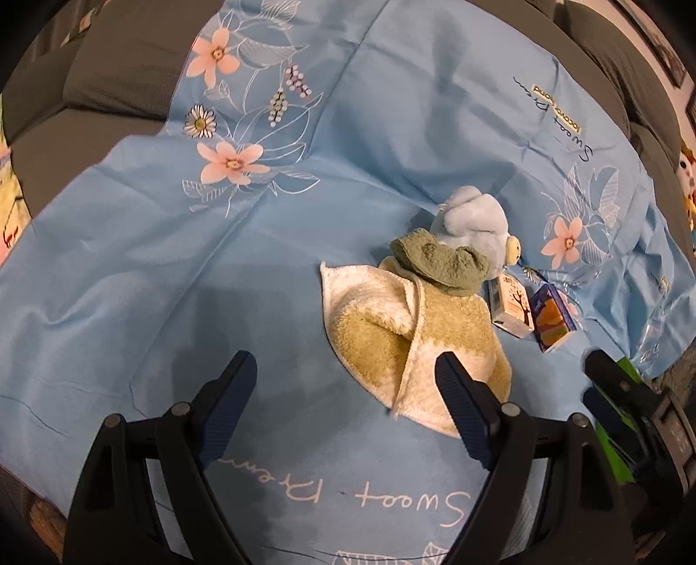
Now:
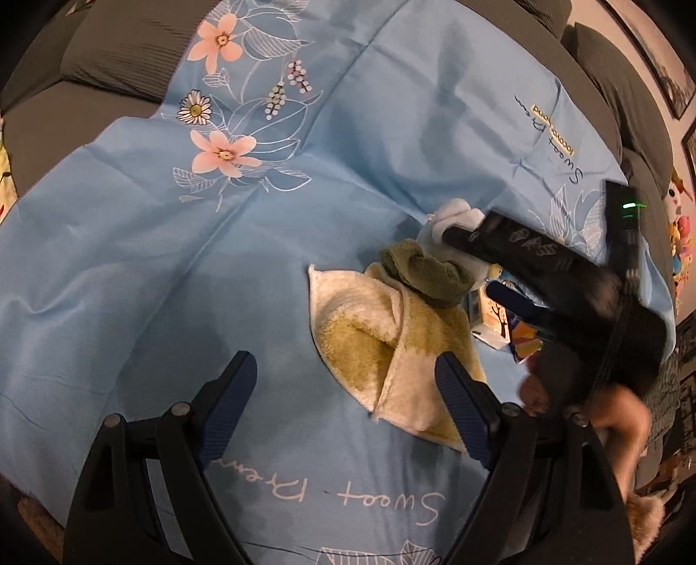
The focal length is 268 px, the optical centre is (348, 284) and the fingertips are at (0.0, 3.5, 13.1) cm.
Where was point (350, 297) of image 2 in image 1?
[363, 291]
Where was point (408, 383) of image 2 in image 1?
[428, 377]
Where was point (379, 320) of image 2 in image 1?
[394, 312]
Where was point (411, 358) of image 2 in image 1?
[429, 350]
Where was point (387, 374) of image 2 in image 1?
[405, 368]
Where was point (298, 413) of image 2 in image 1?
[312, 412]
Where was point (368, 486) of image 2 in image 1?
[387, 486]
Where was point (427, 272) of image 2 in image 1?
[441, 261]
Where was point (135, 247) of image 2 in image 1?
[147, 256]
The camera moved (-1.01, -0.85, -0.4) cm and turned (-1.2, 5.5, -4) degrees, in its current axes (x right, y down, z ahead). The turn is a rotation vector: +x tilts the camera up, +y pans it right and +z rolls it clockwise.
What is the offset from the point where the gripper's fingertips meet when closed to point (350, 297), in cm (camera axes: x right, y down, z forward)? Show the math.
In image 1: (363, 291)
Lens distortion: small
Without the rotation = (363, 291) rotated by (1.2, -5.5, 4) degrees = (337, 286)
Parallax in x = 337 - 350 = -13 px
Pixels from centre = 337 - 348 = -11 px
Depth = (focal length · move right - pixels from centre · move ahead) / parallax = (268 · (-1.01) - (-11) · (-0.4)) / (-13) = (-270.68 - 4.4) / (-13) = -275.08 / (-13) = 21.2 cm
Right of the camera = (x - centre x) · depth / focal length = (350 - 348) · 21.2 / 268 = 0.2 cm
Down from the camera = (y - centre y) · depth / focal length = (297 - 284) · 21.2 / 268 = 1.0 cm
Offset = (right, down, depth) - fingertips = (0.2, 1.0, 21.2) - (0.0, 3.5, 13.1) = (0.2, -2.5, 8.1) cm
Would the fingertips close on that exact spot? no
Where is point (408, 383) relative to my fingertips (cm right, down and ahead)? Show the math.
In image 1: (428, 377)
Lens distortion: too large to triangulate
Estimated depth ≈ 18.4 cm
Right of the camera ≈ 4.4 cm
Down from the camera ≈ 7.3 cm
Offset = (right, down, depth) - fingertips = (4.4, 7.3, 18.4) - (0.0, 3.5, 13.1) = (4.4, 3.8, 5.3) cm
Would the fingertips close on that exact spot? no
